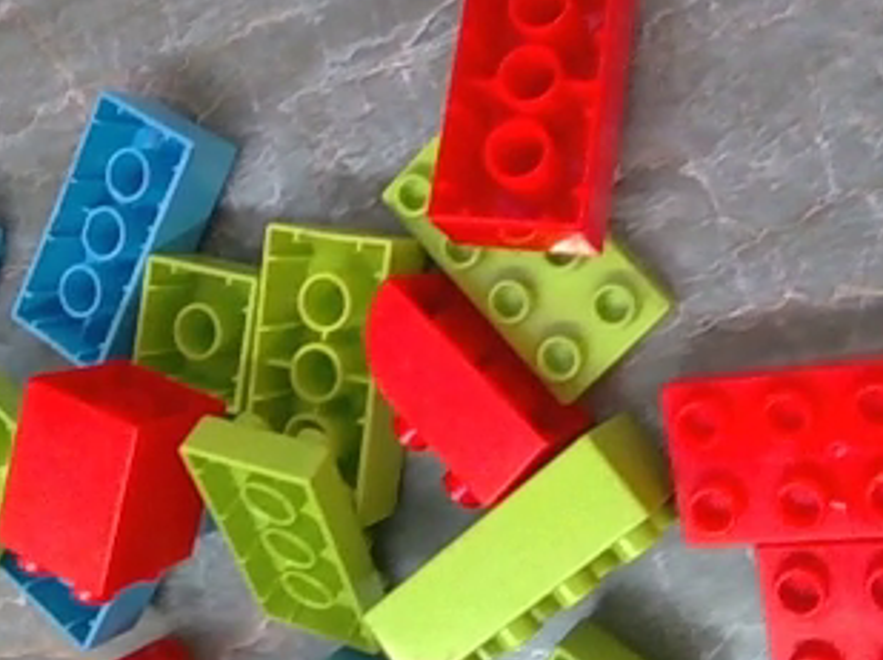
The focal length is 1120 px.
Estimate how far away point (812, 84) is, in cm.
22.7
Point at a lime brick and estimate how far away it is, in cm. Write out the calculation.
Location: (592, 512)
Edge pixels: (489, 510), (563, 608)
Span in pixels = sqrt((563 - 489)**2 + (608 - 510)**2) = 123 px
Actual span ~ 2.4 cm
Depth = focal length * actual span / span in pixels = 1120 * 2.4 / 123 = 21.9 cm
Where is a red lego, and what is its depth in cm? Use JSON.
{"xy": [527, 150], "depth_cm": 22.4}
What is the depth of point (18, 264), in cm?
31.5
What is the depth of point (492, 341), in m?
0.237
